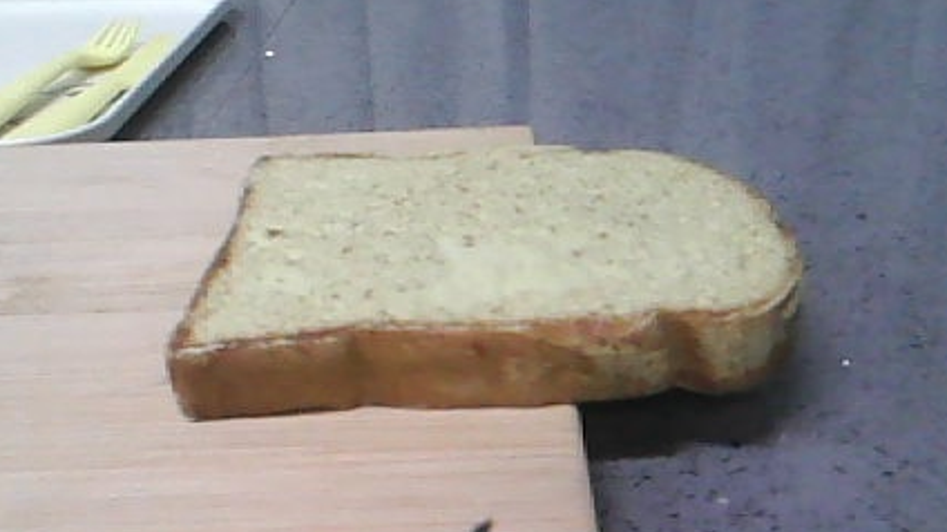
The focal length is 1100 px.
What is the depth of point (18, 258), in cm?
31.8
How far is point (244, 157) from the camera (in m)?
0.380
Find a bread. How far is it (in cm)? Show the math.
Location: (505, 273)
Endpoints: (197, 288), (799, 266)
Size in pixels = √((799 - 197)² + (288 - 266)²) = 602 px
Real size ≈ 14.0 cm
Distance = focal length × real size / size in pixels = 1100 × 14.0 / 602 = 25.6 cm
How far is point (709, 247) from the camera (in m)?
0.266
